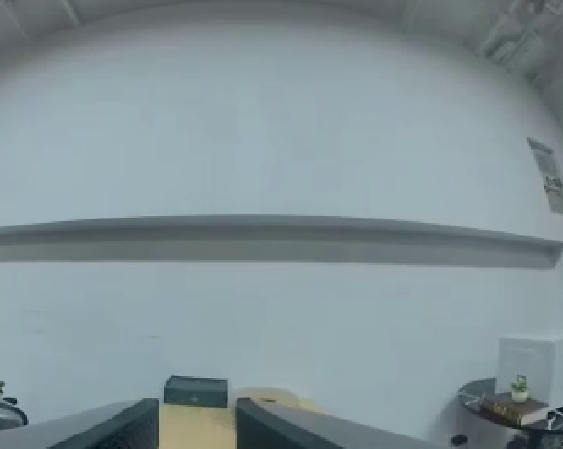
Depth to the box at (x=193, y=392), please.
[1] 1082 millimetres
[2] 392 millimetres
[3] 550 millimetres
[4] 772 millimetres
[4]
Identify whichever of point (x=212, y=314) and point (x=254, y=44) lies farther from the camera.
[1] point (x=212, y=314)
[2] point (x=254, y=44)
[2]
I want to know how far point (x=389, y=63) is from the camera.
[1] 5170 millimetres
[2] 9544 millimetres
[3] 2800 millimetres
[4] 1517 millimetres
[4]
